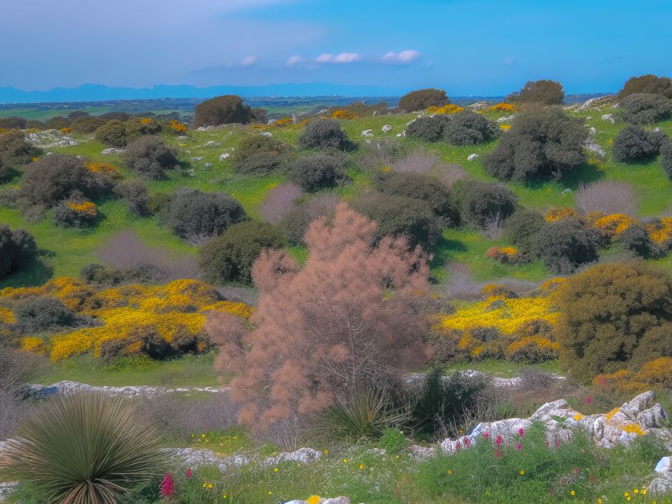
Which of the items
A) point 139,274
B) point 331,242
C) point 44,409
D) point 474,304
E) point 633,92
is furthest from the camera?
point 633,92

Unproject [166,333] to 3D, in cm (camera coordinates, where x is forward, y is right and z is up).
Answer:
(1491, -419, -202)

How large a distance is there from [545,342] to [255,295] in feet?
31.0

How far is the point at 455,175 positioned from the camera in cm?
2797

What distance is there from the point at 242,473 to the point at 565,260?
17.0 meters

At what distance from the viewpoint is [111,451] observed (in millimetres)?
5588

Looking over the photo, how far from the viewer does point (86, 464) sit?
545 cm

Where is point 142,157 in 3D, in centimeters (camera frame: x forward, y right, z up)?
(2981, -954, 464)

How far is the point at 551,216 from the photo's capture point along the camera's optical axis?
2377 centimetres

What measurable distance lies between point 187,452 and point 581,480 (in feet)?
14.5

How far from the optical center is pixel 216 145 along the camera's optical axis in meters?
33.6

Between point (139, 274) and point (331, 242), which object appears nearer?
point (331, 242)

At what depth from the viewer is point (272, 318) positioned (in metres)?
8.46

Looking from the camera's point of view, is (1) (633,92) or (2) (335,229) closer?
(2) (335,229)

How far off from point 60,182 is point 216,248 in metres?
9.53

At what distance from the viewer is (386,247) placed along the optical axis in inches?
345

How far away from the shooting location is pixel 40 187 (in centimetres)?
2601

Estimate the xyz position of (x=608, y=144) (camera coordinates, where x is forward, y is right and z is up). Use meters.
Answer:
(29.51, 13.24, 5.24)

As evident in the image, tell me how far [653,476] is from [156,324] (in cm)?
1249

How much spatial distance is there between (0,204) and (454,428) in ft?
82.0

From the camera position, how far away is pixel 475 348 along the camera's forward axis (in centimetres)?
1333

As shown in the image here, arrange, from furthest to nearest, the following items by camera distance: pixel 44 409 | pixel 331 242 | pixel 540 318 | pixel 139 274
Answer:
pixel 139 274 > pixel 540 318 > pixel 331 242 > pixel 44 409

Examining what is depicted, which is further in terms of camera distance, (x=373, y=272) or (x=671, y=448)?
(x=373, y=272)
